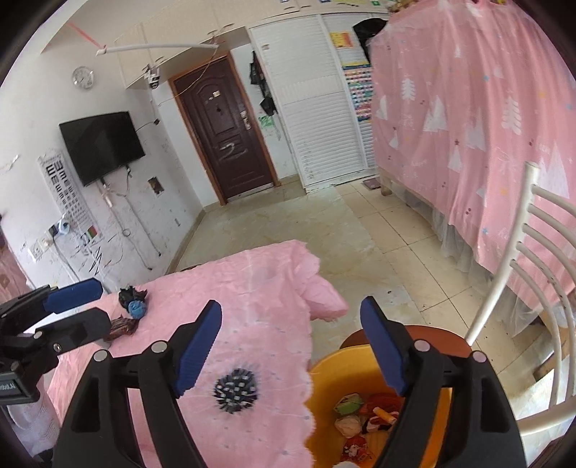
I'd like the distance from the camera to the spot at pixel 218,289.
Seen from the camera, the spot at pixel 218,289 lies at a depth of 30.1 centimeters.
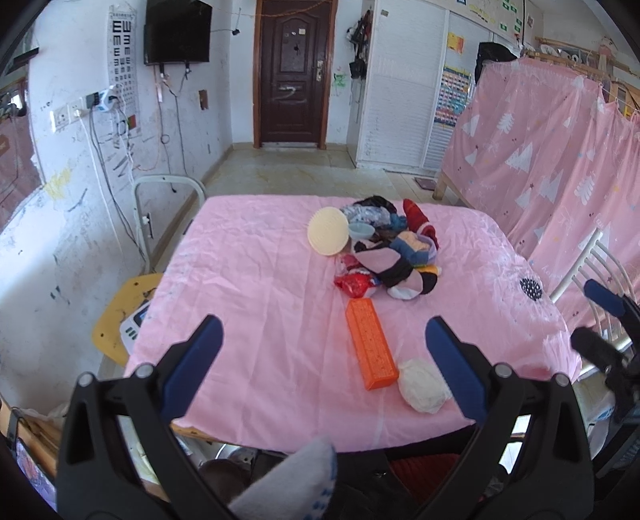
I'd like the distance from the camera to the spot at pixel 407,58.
Seen from the camera, the spot at pixel 407,58 lies at a depth of 170.3 centimeters.
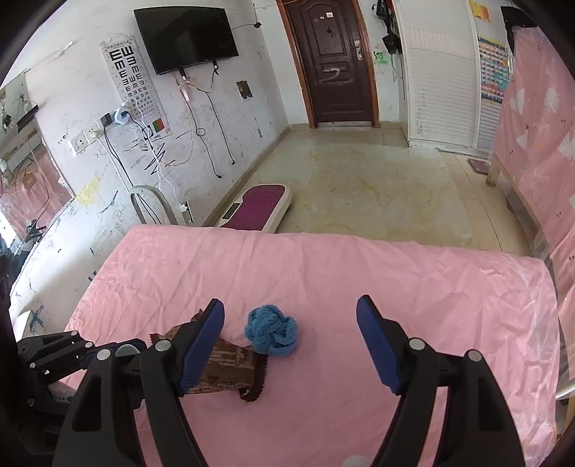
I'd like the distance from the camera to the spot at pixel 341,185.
Seen from the camera, the spot at pixel 341,185 lies at a depth of 155.1 centimeters.
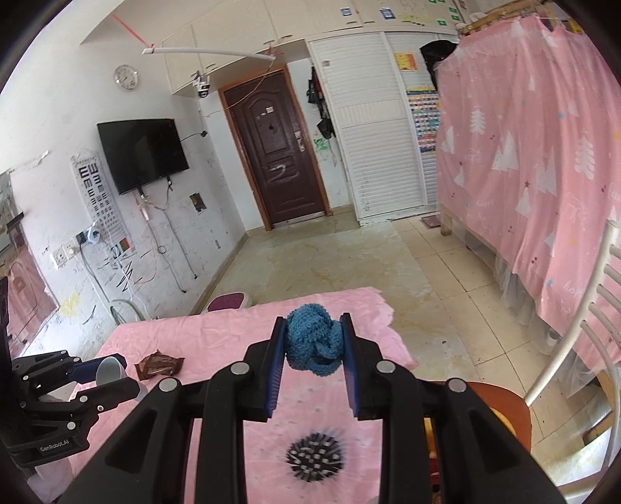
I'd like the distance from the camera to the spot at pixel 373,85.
Seen from the camera, the spot at pixel 373,85 lies at a depth of 170.3 centimeters.
